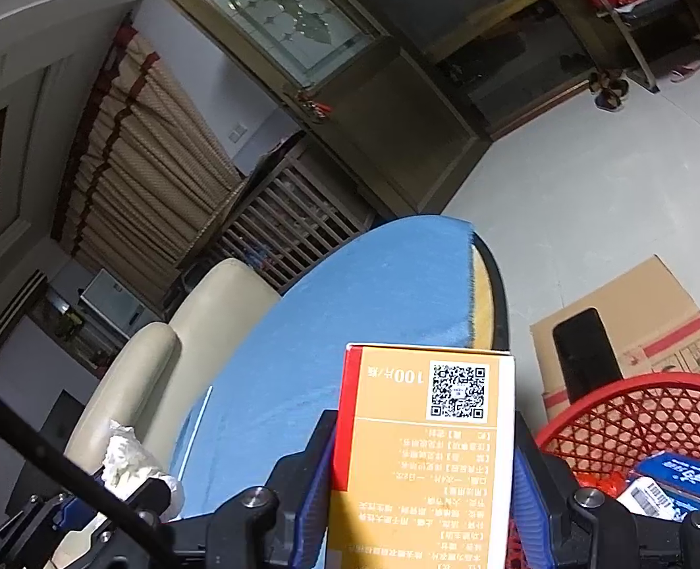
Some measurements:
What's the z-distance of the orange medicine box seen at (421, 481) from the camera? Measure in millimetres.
Depth: 88 millimetres.
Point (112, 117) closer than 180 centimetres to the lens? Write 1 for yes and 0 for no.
0
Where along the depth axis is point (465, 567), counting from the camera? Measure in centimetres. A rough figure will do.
8 centimetres or so.
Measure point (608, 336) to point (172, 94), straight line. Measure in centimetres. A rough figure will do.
I get 330 centimetres.
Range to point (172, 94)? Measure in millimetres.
The camera is 2742 millimetres from point (172, 94).
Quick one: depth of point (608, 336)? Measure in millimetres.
It's about 444 millimetres away.
